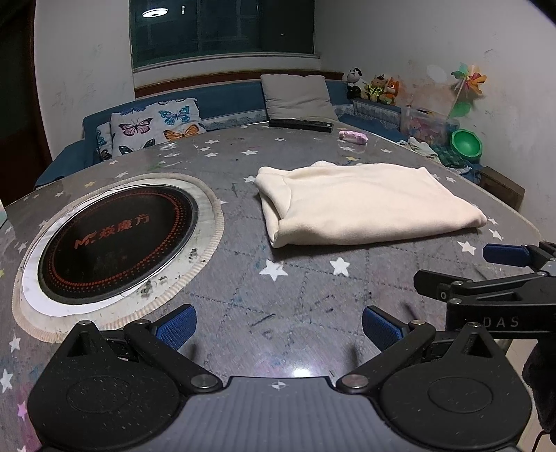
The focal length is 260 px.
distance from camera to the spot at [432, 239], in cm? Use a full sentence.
The spot at [432, 239] lies at roughly 25.9cm from the camera.
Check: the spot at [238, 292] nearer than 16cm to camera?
no
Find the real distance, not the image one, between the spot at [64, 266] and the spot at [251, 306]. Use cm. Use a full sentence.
As the crow flies, the spot at [64, 266] to the spot at [251, 306] is 23.8cm.
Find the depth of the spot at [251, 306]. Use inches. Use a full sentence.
The distance from the camera to the spot at [251, 306] is 7.6in.
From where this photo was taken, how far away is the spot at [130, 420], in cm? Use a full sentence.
The range from the camera to the spot at [130, 420] is 4.0cm.
